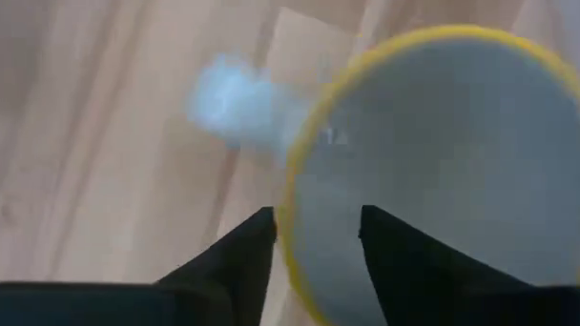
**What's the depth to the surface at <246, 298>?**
About 0.064 m

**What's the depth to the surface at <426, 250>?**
About 0.071 m

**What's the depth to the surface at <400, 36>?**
About 0.167 m

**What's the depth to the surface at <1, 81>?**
About 0.146 m

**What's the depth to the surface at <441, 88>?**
About 0.170 m

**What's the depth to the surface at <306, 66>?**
About 0.163 m

